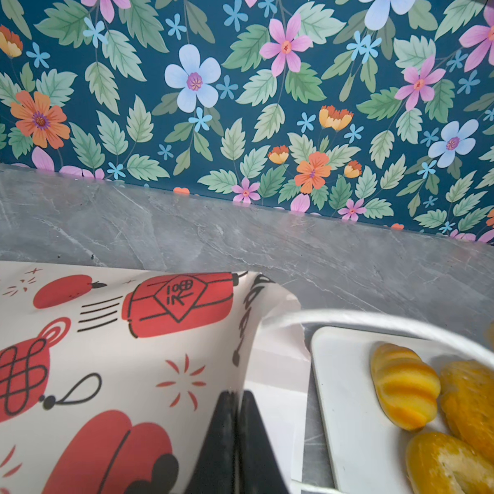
**For a 90 millimeters opening, is the glossy orange-brown bun @ (405, 378) narrow enough? Write 1 for yes and 0 for no.**
1

